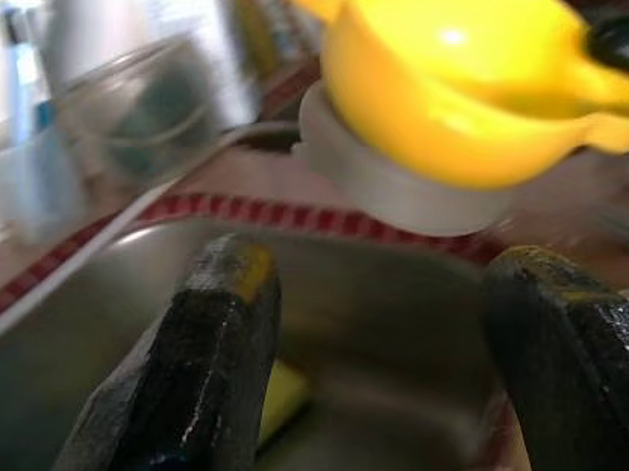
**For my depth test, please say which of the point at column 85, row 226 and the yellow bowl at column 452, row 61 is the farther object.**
The point at column 85, row 226

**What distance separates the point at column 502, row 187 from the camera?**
About 22.3 cm

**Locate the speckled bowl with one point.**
Not visible

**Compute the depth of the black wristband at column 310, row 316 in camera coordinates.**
No black wristband in view

